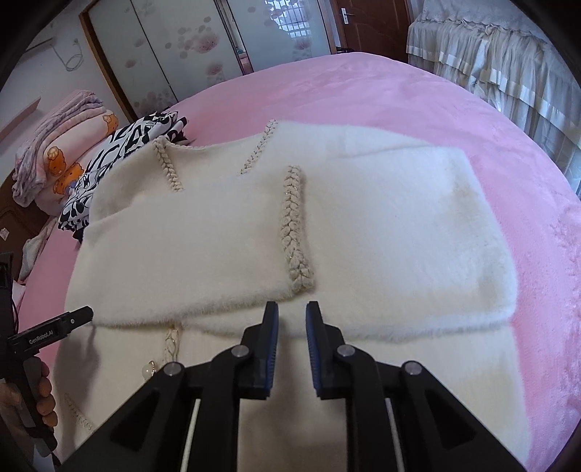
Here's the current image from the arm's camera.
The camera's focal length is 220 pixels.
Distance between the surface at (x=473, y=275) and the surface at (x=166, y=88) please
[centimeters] 244.7 cm.
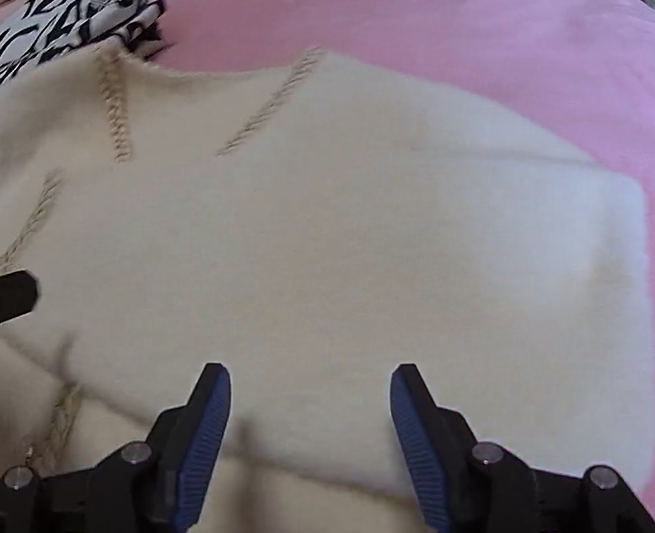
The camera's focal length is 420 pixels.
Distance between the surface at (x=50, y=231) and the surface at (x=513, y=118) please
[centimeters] 32.3 cm.
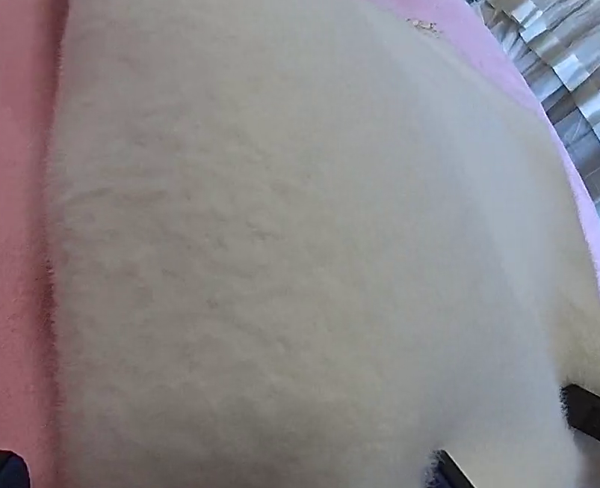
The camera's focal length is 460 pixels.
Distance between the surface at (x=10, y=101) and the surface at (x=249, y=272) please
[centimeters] 12.6 cm.
